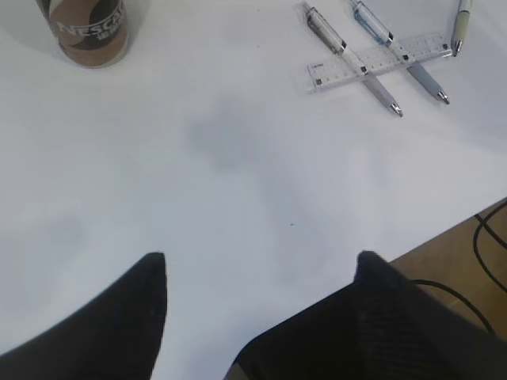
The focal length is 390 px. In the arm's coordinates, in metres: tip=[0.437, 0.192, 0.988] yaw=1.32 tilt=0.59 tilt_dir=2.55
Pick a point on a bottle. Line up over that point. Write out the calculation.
Bottle: at (87, 32)
Where the gripper would land: (200, 261)
Offset right in the image ~ -0.090 m
Offset up in the image ~ 0.162 m
Image right, in the arm's axes = (cos(yaw), sin(yaw)) = (cos(1.32), sin(1.32)) = (0.248, 0.969)
Image up, in the arm's axes = (-sin(yaw), cos(yaw)) = (-0.969, 0.248)
Move = offset right * image right + offset up * image up = -0.090 * (0.248, 0.969) + 0.162 * (-0.969, 0.248) = (-0.179, -0.047) m
New position = tip + move = (0.437, 0.192) + (-0.179, -0.047) = (0.258, 0.145) m
Distance to move = sqrt((-0.179)**2 + (-0.047)**2) = 0.185 m
Lined up already (within 0.02 m)? 0.185 >= 0.02, so no
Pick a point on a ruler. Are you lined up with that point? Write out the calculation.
Ruler: at (380, 62)
Where the gripper would land: (200, 261)
Offset right in the image ~ 0.173 m
Offset up in the image ~ 0.195 m
Image right, in the arm's axes = (cos(yaw), sin(yaw)) = (cos(1.32), sin(1.32)) = (0.248, 0.969)
Image up, in the arm's axes = (-sin(yaw), cos(yaw)) = (-0.969, 0.248)
Move = offset right * image right + offset up * image up = 0.173 * (0.248, 0.969) + 0.195 * (-0.969, 0.248) = (-0.146, 0.216) m
New position = tip + move = (0.437, 0.192) + (-0.146, 0.216) = (0.291, 0.408) m
Distance to move = sqrt((-0.146)**2 + 0.216**2) = 0.261 m
Lined up (within 0.02 m)? 0.261 >= 0.02, so no
